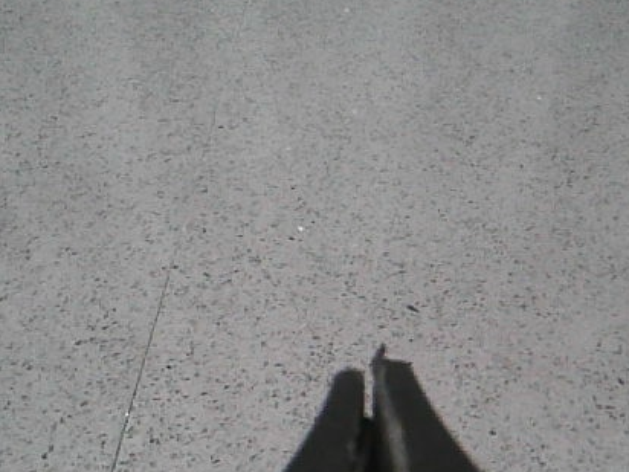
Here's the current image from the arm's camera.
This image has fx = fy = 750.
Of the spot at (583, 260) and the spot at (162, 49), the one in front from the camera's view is the spot at (583, 260).
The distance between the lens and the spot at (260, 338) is 356 millimetres.
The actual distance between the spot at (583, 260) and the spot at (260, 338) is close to 175 millimetres.
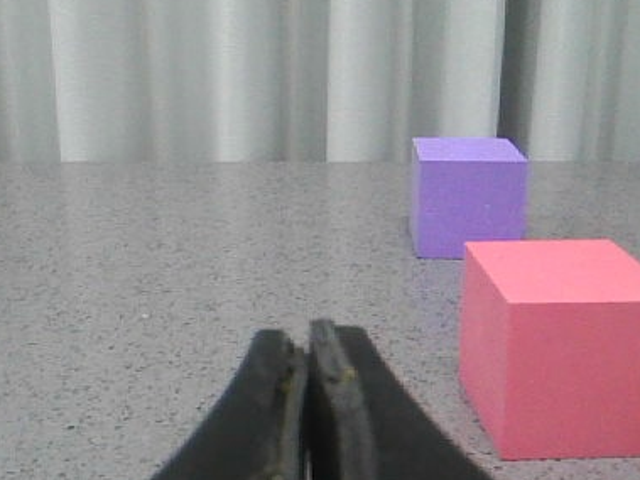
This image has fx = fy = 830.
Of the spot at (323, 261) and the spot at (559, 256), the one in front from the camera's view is the spot at (559, 256).
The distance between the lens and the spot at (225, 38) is 690 millimetres.
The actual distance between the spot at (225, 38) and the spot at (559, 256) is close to 441 millimetres.
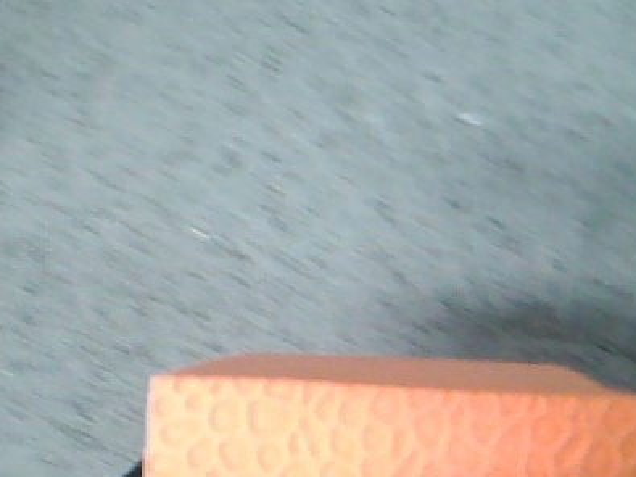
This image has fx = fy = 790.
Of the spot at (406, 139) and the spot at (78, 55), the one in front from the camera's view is the spot at (406, 139).
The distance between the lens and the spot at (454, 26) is 245 millimetres.
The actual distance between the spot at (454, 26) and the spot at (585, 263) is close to 84 millimetres.
